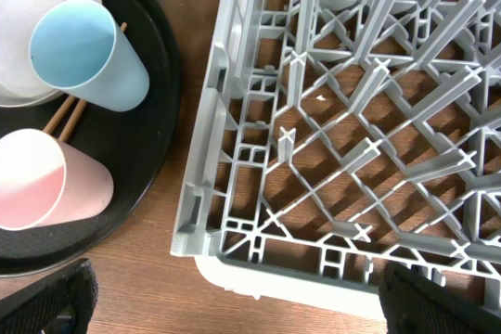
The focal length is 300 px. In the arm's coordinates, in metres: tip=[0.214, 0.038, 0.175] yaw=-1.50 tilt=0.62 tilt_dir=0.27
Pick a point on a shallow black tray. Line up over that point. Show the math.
Shallow black tray: pixel (124, 138)
Going straight down, the gripper lands at: (264, 242)
Error right in the picture ≈ -0.143 m
Error up in the picture ≈ 0.100 m
Picture right, in the arm's axes = (cos(yaw), sin(yaw)) = (cos(-1.50), sin(-1.50)) = (0.071, -0.997)
Picture up, in the arm's axes = (-sin(yaw), cos(yaw)) = (0.997, 0.071)
Move = error right × picture right + error up × picture up = -0.143 × (0.071, -0.997) + 0.100 × (0.997, 0.071) = (0.090, 0.150) m
New position = tip + move = (0.214, 0.038) + (0.090, 0.150) = (0.304, 0.188) m
Distance to move = √(0.090² + 0.150²) = 0.175 m
Lined up before moving (within 0.02 m)? 0.175 ≥ 0.02, so no
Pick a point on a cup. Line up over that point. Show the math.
Cup: pixel (85, 60)
Going straight down, the gripper lands at: (264, 242)
Error right in the picture ≈ -0.166 m
Error up in the picture ≈ 0.166 m
Picture right, in the arm's axes = (cos(yaw), sin(yaw)) = (cos(-1.50), sin(-1.50)) = (0.071, -0.997)
Picture up, in the arm's axes = (-sin(yaw), cos(yaw)) = (0.997, 0.071)
Move = error right × picture right + error up × picture up = -0.166 × (0.071, -0.997) + 0.166 × (0.997, 0.071) = (0.154, 0.177) m
New position = tip + move = (0.214, 0.038) + (0.154, 0.177) = (0.368, 0.215) m
Distance to move = √(0.154² + 0.177²) = 0.235 m
Lined up before moving (within 0.02 m)? 0.235 ≥ 0.02, so no
